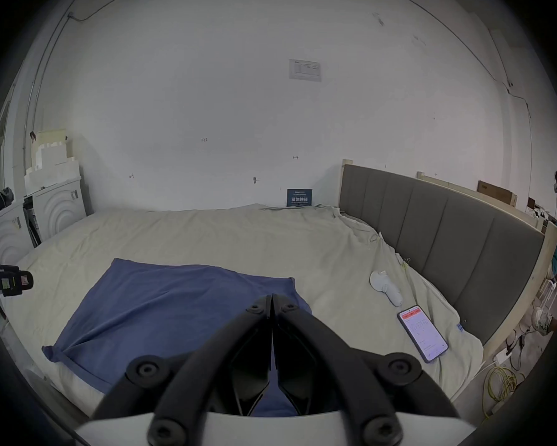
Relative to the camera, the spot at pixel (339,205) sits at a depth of 112.5 centimetres.
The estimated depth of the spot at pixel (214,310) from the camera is 37.5 centimetres.
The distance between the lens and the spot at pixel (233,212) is 106.7 centimetres.
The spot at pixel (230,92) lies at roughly 91.8 centimetres from the camera.
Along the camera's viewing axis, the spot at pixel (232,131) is 102.2 centimetres out.
